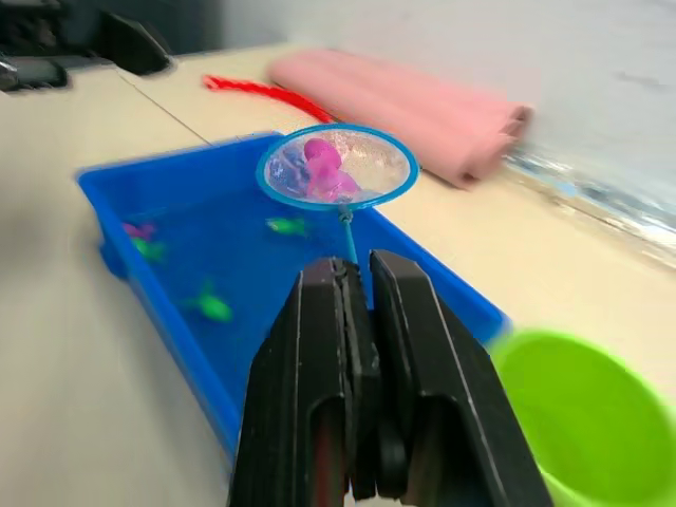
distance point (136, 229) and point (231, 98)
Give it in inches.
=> 16.4
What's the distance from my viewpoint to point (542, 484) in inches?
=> 2.2
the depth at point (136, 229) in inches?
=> 15.0
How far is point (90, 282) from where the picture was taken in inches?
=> 14.0
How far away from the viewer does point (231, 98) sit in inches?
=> 28.2
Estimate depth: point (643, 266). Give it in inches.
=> 20.8
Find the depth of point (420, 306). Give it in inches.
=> 2.7
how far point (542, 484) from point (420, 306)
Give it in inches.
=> 1.2
